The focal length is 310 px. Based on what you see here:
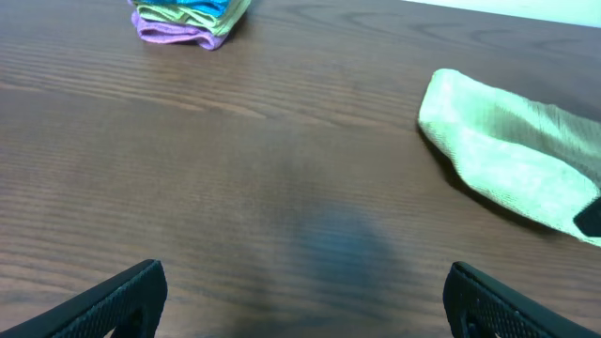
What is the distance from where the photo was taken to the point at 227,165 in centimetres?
26.4

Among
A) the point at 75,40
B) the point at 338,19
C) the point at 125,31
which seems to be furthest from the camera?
the point at 338,19

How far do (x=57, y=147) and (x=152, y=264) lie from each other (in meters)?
0.24

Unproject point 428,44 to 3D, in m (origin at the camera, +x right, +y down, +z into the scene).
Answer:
(0.183, -0.183, 0.442)

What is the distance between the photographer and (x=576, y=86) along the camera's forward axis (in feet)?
1.36

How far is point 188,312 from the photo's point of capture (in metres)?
0.19

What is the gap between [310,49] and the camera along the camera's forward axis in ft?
1.30

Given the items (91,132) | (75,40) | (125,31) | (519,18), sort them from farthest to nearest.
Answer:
(519,18) > (125,31) > (75,40) > (91,132)

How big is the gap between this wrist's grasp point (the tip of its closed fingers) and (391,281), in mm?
144

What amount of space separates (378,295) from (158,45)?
14.38 inches

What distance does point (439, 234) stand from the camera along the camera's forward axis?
24.4 cm

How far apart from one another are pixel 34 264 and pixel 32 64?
241 mm

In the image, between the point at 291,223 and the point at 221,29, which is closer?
the point at 291,223

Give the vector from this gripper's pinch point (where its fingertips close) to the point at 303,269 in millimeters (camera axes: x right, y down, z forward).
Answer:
(1, 37, 118)

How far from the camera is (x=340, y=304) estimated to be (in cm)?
20.2

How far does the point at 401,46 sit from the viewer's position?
1.408 feet

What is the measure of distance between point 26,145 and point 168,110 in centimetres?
11.7

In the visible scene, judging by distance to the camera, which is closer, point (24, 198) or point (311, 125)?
point (24, 198)

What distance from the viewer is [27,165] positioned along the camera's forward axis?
242 millimetres

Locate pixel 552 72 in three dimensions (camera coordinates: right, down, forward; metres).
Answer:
(0.358, -0.139, 0.432)

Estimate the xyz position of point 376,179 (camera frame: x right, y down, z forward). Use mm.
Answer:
(65, 9, 272)

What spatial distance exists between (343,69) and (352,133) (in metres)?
0.11

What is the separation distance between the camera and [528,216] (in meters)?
0.24

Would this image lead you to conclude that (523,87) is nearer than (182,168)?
No

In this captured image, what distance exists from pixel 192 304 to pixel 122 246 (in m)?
0.07

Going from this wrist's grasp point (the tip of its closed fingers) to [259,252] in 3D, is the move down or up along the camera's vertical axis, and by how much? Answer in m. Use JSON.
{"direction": "down", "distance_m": 0.025}

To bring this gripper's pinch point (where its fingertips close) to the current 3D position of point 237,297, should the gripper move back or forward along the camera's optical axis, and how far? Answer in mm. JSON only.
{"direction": "forward", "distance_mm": 103}
